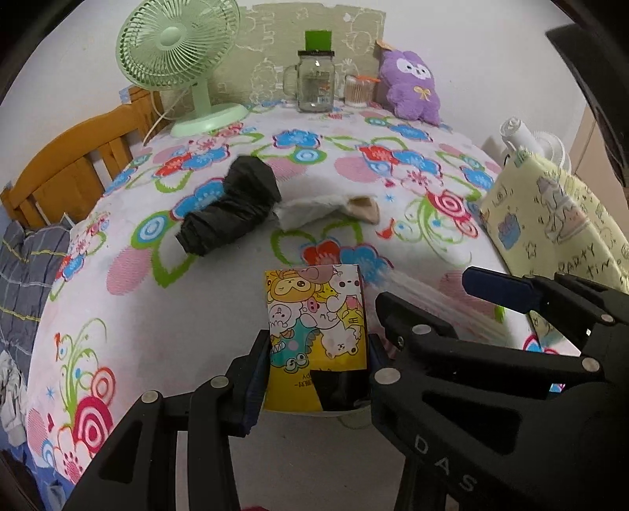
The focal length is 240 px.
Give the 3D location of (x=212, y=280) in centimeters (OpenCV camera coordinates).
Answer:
(-7.6, 0.4, 16.5)

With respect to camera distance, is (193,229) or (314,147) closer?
(193,229)

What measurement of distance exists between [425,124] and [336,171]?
13.84 inches

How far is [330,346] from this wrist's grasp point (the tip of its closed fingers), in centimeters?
3.2

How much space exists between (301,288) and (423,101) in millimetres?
526

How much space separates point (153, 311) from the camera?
147 millimetres

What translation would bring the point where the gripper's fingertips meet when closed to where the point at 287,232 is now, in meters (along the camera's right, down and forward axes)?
(-0.024, -0.069, 0.064)

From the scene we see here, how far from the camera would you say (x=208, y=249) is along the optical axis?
0.16 meters

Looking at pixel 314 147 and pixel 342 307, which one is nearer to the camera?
pixel 342 307

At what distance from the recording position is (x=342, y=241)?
7.44 inches

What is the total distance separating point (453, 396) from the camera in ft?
0.15

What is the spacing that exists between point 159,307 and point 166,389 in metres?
0.06

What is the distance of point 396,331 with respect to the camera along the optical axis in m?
0.09

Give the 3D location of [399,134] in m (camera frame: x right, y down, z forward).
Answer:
(0.142, -0.243, 0.352)

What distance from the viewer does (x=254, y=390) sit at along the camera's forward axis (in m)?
0.07

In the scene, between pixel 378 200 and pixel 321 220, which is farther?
pixel 378 200

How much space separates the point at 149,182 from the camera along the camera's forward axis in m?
0.26

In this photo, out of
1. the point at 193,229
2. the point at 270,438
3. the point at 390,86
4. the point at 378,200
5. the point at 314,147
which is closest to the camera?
the point at 270,438

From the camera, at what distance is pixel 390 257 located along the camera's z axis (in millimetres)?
181

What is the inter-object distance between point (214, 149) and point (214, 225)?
0.23 metres

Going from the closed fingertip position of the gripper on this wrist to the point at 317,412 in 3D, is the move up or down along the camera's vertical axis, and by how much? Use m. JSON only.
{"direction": "down", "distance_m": 0.023}

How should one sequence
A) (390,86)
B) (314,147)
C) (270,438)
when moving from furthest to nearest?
(390,86)
(314,147)
(270,438)

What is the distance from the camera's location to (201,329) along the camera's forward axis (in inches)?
5.57

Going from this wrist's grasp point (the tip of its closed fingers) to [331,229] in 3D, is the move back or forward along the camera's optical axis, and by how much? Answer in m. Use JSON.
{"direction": "forward", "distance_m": 0.066}

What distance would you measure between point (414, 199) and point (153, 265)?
25.6 cm

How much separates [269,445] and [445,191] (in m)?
0.29

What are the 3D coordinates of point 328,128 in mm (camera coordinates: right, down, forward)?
(18, -240, 346)
